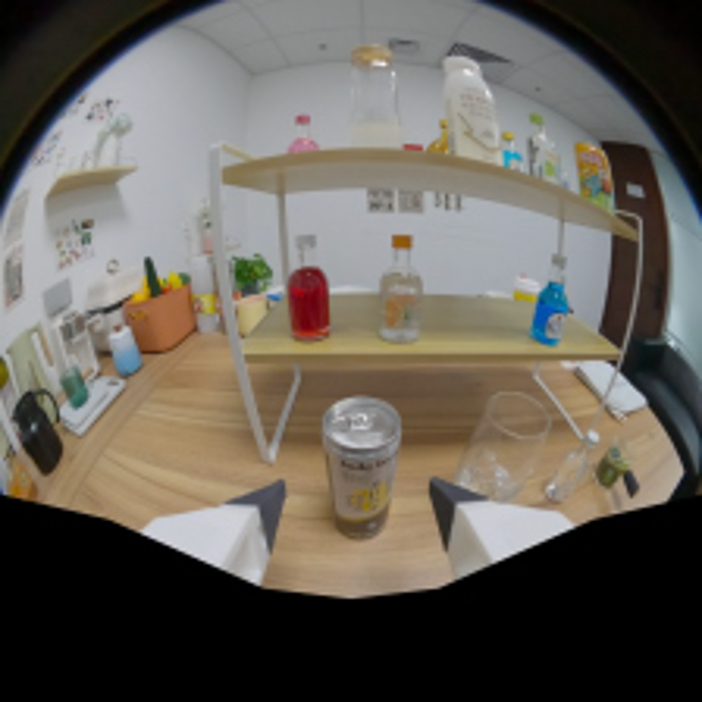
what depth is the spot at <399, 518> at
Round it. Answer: Approximately 10 inches.
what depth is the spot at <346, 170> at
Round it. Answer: Approximately 8 inches.
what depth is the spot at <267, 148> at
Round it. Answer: Approximately 61 inches.
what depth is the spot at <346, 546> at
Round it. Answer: Approximately 9 inches.
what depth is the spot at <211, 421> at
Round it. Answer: Approximately 15 inches.
